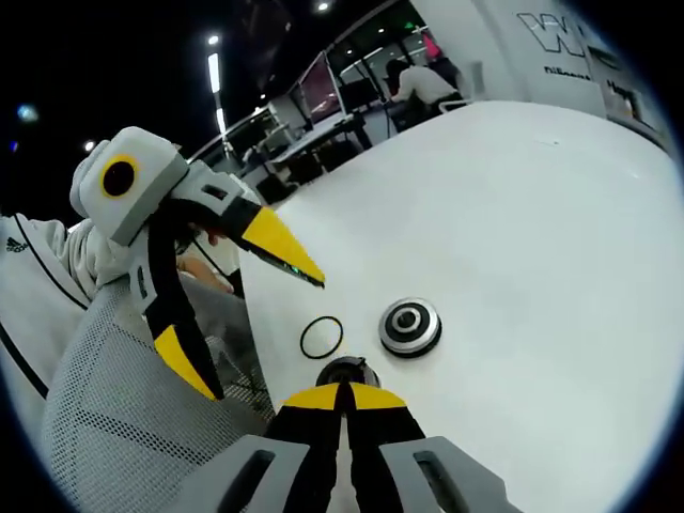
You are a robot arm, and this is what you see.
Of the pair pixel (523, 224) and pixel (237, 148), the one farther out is pixel (237, 148).
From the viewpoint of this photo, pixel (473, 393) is 10.6 centimeters away.
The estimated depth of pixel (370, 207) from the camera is 32.0 centimeters.
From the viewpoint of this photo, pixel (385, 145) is 55.7 centimeters away.
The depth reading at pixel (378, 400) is 8.3 centimeters.
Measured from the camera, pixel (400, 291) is 19.1 centimeters away.
